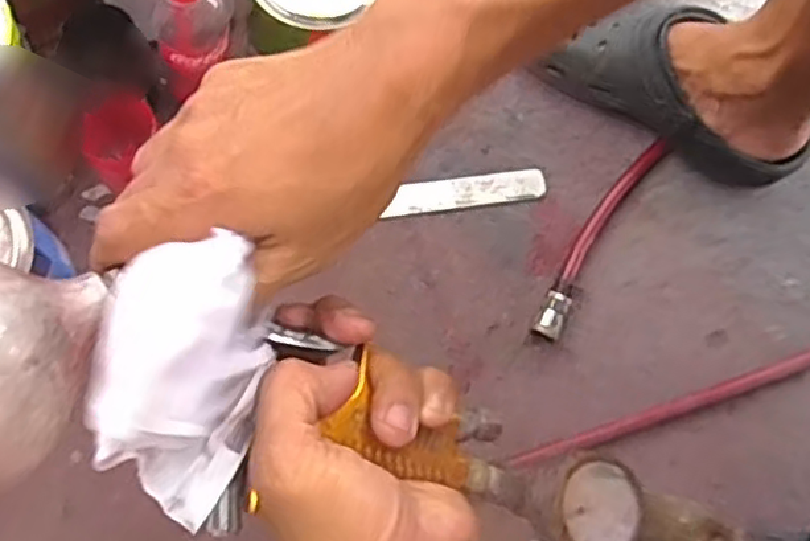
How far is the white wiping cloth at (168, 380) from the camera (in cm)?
28.8
